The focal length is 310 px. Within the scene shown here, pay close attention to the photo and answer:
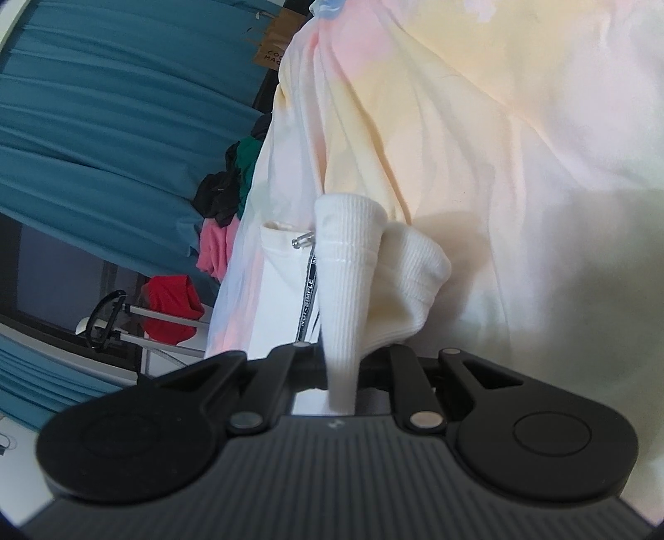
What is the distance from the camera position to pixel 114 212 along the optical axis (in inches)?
50.80

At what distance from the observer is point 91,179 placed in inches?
46.53

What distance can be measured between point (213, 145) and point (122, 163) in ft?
1.686

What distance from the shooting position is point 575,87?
0.097 m

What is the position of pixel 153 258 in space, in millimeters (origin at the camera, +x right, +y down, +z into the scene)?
(-988, -35, 1444)

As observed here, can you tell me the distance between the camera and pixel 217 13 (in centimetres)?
121.7

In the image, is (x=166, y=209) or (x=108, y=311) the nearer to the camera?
(x=108, y=311)

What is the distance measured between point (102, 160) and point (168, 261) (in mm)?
674

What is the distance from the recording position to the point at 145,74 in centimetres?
114.8

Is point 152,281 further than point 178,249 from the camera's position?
No

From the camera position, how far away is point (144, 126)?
1.269 metres

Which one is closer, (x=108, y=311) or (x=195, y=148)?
(x=108, y=311)

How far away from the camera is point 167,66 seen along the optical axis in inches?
47.16

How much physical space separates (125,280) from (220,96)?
120.2 cm

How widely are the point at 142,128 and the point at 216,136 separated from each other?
0.422 m

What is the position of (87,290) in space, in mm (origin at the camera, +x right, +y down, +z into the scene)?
(-1583, 157, 1473)

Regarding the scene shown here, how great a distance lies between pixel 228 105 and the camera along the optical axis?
1.433m

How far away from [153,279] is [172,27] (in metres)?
1.368

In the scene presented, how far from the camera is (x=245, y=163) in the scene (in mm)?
1156

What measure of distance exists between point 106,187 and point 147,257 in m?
0.447

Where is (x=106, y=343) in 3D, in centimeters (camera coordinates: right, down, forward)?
(-88.0, 29.5, 89.9)
